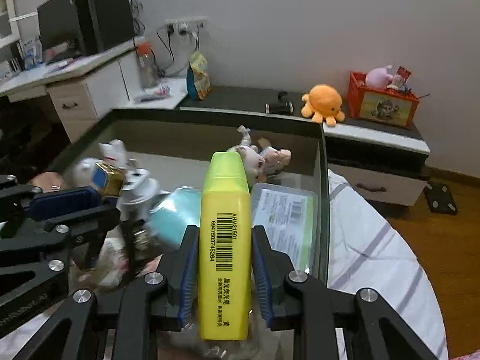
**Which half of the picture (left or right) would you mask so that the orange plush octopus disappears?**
right

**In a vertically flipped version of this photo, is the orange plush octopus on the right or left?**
right

